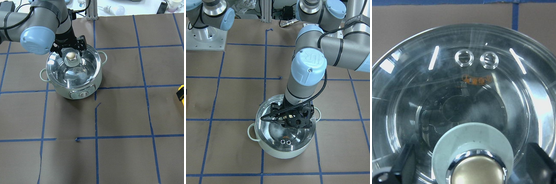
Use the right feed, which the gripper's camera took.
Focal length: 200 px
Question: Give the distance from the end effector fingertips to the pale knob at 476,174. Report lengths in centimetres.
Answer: 2.4

